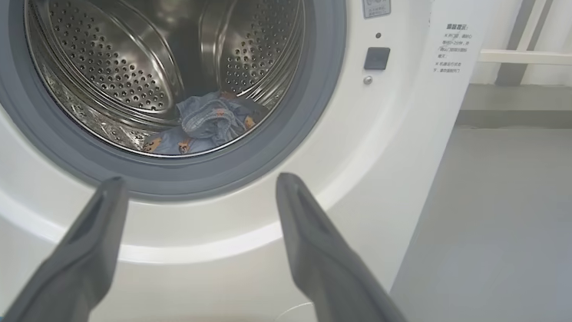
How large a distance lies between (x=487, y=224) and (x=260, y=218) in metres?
0.699

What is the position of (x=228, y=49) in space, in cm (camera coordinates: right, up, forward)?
(-9.7, 19.2, 62.6)

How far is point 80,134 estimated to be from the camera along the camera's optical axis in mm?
371

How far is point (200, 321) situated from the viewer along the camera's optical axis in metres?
0.493

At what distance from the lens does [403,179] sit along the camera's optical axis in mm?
436

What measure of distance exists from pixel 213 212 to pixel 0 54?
0.267 m

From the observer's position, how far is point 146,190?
0.387m

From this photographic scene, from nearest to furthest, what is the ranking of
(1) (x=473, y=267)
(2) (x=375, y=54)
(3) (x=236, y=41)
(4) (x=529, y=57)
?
(2) (x=375, y=54) → (3) (x=236, y=41) → (1) (x=473, y=267) → (4) (x=529, y=57)

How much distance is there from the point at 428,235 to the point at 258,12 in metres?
0.596

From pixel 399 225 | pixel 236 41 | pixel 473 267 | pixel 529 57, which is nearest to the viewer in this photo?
pixel 399 225

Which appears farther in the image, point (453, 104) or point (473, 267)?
point (473, 267)

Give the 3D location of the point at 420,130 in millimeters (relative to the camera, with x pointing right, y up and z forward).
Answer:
(133, 32, 405)

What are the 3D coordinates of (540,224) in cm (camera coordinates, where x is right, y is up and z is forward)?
(57.3, -14.1, 97.1)

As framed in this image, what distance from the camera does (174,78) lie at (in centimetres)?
63.2

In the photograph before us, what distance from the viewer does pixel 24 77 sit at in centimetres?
29.5

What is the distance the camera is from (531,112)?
1426mm

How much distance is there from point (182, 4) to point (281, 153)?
13.85 inches

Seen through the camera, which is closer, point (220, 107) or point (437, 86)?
point (437, 86)

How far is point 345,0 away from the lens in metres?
0.330

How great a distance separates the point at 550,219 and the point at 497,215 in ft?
0.401

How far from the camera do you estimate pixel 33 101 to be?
0.304 meters

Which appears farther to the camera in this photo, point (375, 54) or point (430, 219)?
point (430, 219)

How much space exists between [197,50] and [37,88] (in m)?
0.342
